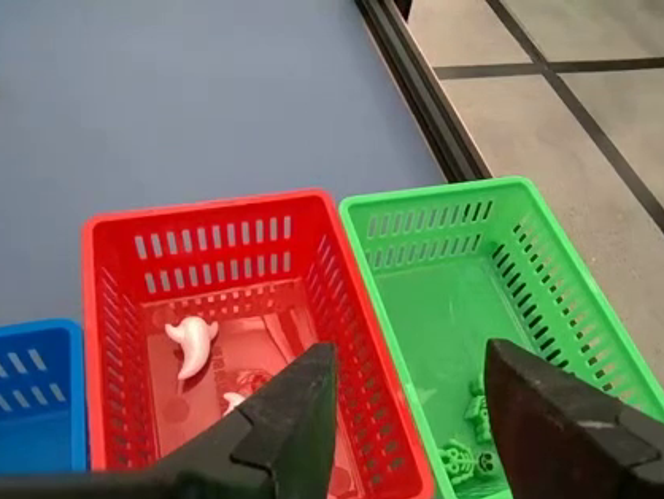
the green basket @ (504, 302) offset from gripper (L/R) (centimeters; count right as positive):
7.5
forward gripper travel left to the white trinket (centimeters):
12.7
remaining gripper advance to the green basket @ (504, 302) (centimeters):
18.6
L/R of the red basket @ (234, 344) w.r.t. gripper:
left
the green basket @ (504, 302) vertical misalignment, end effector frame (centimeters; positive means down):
6.0
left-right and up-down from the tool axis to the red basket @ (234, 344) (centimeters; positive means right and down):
(-7.4, 6.5)
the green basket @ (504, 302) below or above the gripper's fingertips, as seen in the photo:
above
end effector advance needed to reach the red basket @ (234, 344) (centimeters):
14.1
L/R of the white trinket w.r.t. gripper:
left
